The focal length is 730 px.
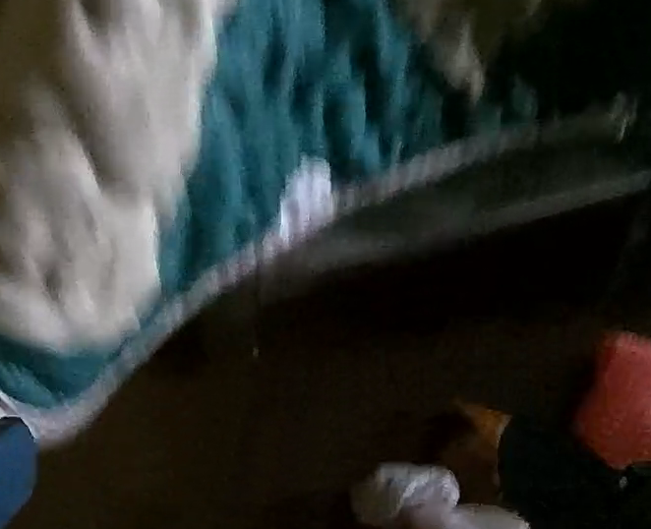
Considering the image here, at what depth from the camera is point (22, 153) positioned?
0.364ft

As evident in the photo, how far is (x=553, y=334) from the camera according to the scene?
47.2cm

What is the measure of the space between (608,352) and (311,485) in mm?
209

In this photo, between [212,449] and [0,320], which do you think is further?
[212,449]

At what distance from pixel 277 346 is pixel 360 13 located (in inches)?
11.62

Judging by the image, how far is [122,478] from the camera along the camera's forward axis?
0.40 meters

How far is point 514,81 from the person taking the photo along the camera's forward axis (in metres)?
0.23

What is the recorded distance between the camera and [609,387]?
439mm

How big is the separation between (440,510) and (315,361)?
0.429 ft

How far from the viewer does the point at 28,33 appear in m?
0.11

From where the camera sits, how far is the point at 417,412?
0.45 m

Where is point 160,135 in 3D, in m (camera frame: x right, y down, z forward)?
(-0.028, -0.022, 0.121)

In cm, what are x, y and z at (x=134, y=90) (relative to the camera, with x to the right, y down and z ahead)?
(-3.0, -2.8, 11.2)

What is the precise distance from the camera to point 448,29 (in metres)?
0.20

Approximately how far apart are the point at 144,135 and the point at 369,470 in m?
0.34

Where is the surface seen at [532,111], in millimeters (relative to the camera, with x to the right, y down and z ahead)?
(74, -54, 250)

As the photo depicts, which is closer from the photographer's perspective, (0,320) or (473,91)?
(0,320)

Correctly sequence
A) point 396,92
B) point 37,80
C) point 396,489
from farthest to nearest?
point 396,489 → point 396,92 → point 37,80

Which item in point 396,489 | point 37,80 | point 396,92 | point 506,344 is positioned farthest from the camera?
point 506,344

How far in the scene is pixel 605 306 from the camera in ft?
1.57

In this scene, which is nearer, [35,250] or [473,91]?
[35,250]

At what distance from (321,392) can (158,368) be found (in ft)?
0.33

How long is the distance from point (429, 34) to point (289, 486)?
29.6 cm
